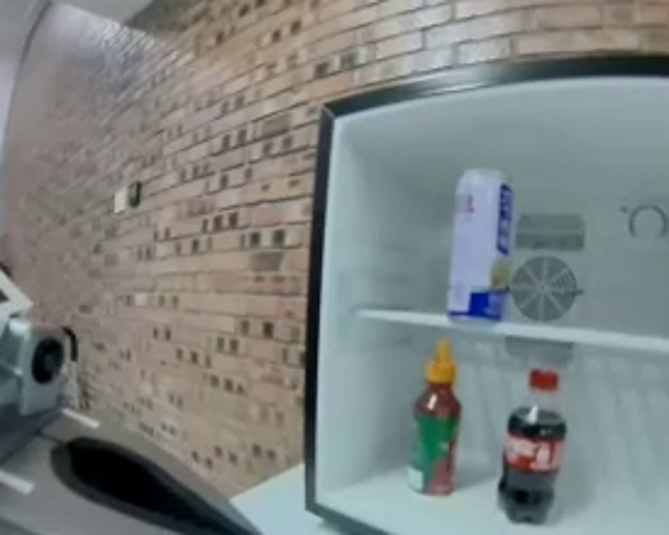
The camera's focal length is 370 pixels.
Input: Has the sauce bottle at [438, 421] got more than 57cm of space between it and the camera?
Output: nope
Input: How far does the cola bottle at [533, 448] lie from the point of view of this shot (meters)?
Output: 0.280m
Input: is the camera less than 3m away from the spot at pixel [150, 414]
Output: yep
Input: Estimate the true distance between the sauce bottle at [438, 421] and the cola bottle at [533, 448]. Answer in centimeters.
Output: 10.7cm
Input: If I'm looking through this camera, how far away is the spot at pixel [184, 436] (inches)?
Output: 49.7in
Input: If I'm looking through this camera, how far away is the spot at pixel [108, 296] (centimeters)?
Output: 170.3cm
